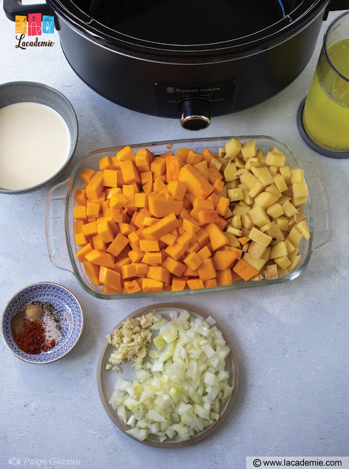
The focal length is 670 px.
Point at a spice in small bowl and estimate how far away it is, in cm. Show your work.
Location: (36, 328)
Opposite edges: (24, 351), (50, 303)
Size in pixels = √((50 - 24)² + (351 - 303)²) = 55 px
Real size ≈ 6.7 cm
Depth = focal length × real size / size in pixels = 670 × 6.7 / 55 = 81.6 cm
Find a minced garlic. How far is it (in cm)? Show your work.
Location: (131, 340)
Opposite edges: (109, 368), (151, 313)
Size in pixels = √((151 - 109)² + (368 - 313)²) = 69 px
Real size ≈ 8.3 cm
Depth = focal length × real size / size in pixels = 670 × 8.3 / 69 = 80.6 cm
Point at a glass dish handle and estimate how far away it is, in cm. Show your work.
Location: (57, 227)
Opposite edges: (56, 185), (59, 268)
Size in pixels = √((59 - 56)² + (268 - 185)²) = 83 px
Real size ≈ 10.1 cm
Depth = focal length × real size / size in pixels = 670 × 10.1 / 83 = 81.5 cm
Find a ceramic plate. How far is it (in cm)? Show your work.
Location: (129, 375)
Opposite edges: (97, 367), (236, 391)
Size in pixels = √((236 - 97)² + (391 - 367)²) = 141 px
Real size ≈ 16.9 cm
Depth = focal length × real size / size in pixels = 670 × 16.9 / 141 = 80.3 cm
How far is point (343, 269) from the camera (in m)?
0.828
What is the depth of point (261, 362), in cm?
80.4
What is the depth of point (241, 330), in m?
0.813
